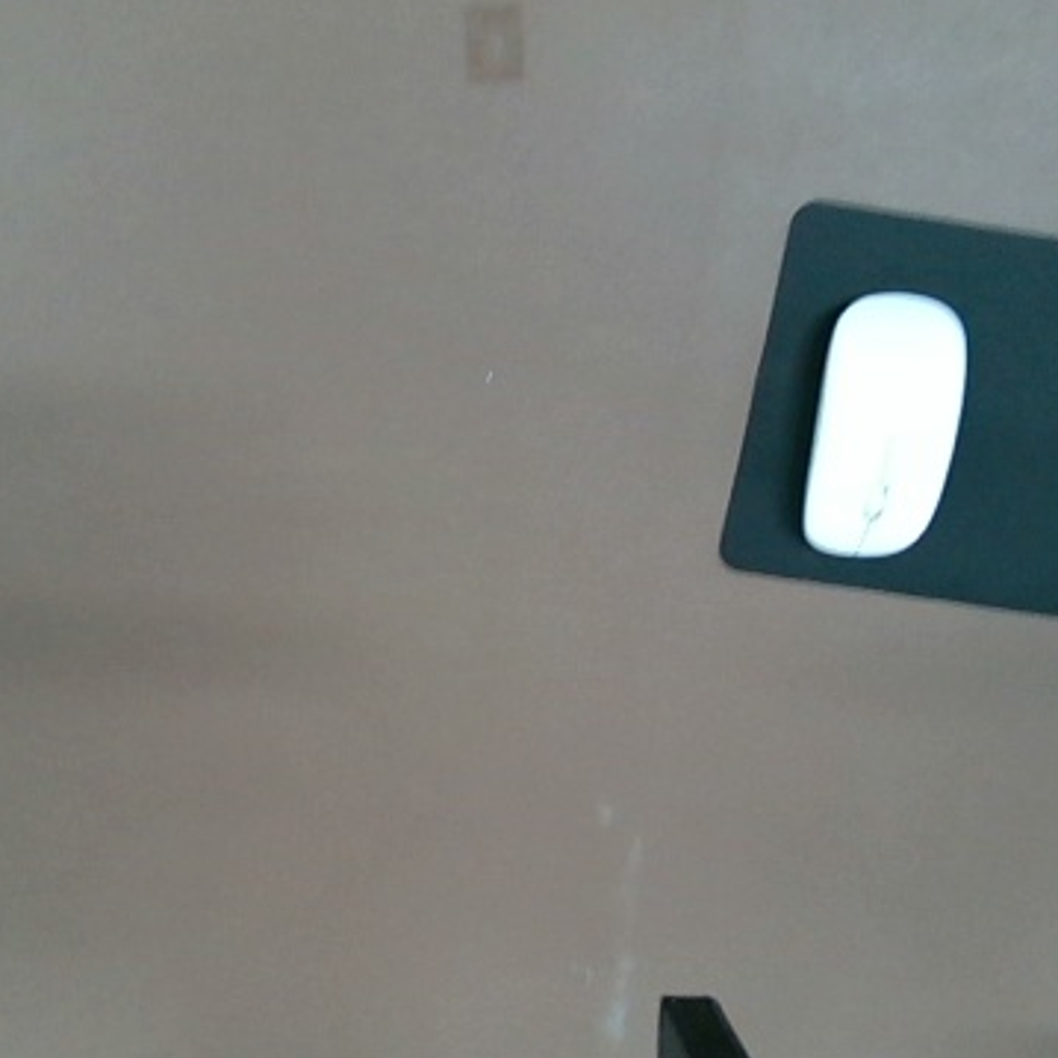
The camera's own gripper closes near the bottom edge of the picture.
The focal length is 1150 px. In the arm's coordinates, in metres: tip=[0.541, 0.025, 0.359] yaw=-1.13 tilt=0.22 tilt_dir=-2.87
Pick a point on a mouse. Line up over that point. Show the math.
Mouse: at (882, 425)
Spot straight below the gripper: (405, 481)
Gap right in the image ≈ 0.202 m
Gap up in the image ≈ 0.026 m
Image right, in the arm's axes = (cos(yaw), sin(yaw)) = (cos(-1.13), sin(-1.13)) = (0.427, -0.904)
Image up, in the arm's axes = (-sin(yaw), cos(yaw)) = (0.904, 0.427)
Move = gap right × image right + gap up × image up = 0.202 × (0.427, -0.904) + 0.026 × (0.904, 0.427) = (0.110, -0.172) m
Target = tip + move = (0.541, 0.025) + (0.110, -0.172) = (0.651, -0.147) m
Length of the move = √(0.110² + (-0.172)²) = 0.204 m
Lined up before the move (within 0.02 m)? 0.204 ≥ 0.02, so no
